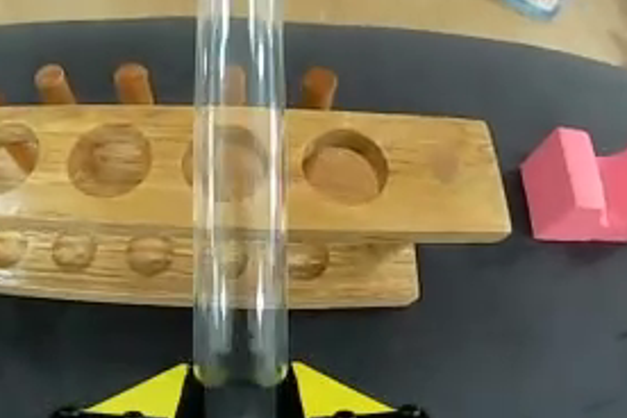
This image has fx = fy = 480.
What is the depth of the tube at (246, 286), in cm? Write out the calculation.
True size: about 1.9 cm
Edges: (194, 286), (285, 286)
Size in the image = 285 - 194 = 91 px
Depth = focal length * true size / size in the image = 480 * 1.9 / 91 = 10.0 cm
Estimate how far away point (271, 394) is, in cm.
9.6
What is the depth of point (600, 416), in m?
0.167
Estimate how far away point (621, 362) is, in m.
0.179
